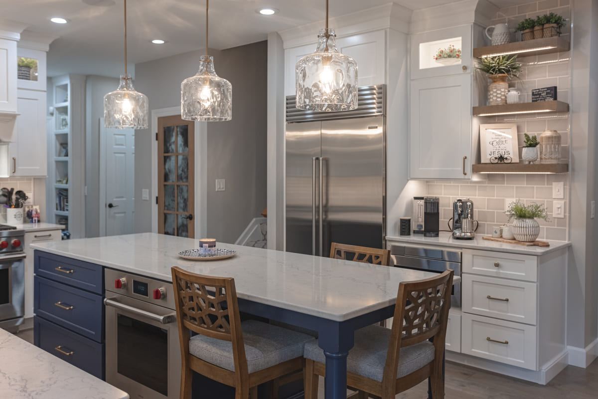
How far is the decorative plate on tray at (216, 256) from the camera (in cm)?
289.8
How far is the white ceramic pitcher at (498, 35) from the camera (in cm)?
390.2
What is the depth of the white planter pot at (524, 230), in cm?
362.7
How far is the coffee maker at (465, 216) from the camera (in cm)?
398.0
